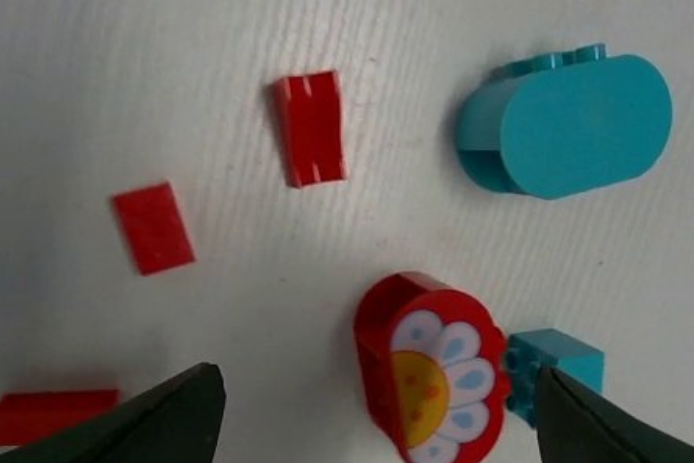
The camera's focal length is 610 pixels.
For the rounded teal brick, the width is 4.3cm.
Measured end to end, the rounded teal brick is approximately 7.0cm.
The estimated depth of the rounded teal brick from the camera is 18.5cm.
